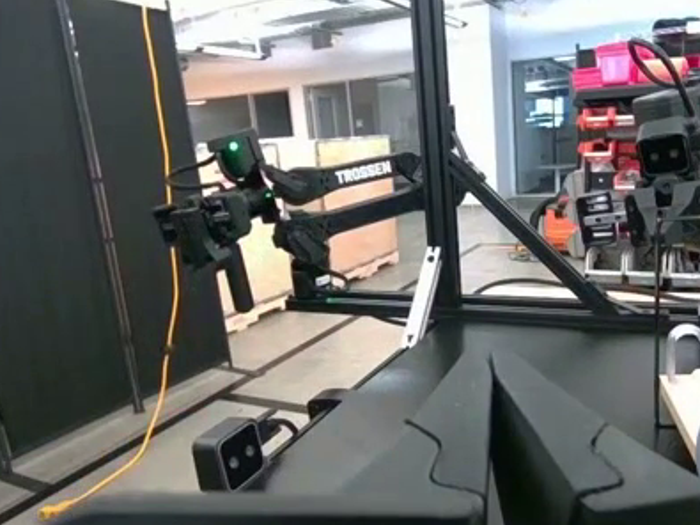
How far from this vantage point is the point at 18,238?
2.263 meters

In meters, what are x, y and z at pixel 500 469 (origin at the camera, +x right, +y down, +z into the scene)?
(0.023, 0.032, 0.085)

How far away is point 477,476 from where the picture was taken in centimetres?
5.9

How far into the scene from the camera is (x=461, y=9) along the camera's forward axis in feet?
15.709

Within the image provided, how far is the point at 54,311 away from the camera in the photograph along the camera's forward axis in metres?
2.364

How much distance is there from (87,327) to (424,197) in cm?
207.2

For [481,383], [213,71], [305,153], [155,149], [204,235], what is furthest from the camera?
[213,71]

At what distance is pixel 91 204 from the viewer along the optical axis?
245.8 centimetres

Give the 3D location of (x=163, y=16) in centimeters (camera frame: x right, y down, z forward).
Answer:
(-80.3, -107.7, 268.4)

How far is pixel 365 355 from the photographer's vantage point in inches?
116.22

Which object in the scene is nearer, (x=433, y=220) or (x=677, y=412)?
(x=677, y=412)

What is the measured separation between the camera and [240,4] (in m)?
5.000

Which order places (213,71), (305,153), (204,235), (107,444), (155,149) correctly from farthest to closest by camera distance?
1. (213,71)
2. (305,153)
3. (155,149)
4. (107,444)
5. (204,235)

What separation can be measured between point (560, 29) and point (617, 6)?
46.4 centimetres

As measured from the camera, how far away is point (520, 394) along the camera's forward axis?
8.1 cm

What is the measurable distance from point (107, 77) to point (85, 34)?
0.165 meters

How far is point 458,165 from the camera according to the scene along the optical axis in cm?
73.4

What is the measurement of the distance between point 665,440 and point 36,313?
92.76 inches

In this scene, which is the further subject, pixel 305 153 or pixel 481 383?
pixel 305 153

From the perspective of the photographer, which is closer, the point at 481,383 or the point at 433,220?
the point at 481,383

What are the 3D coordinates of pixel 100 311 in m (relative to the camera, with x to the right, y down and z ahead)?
(-1.007, 0.202, 2.501)

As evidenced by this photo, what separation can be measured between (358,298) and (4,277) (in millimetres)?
1830

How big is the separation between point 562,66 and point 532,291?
435.3 cm
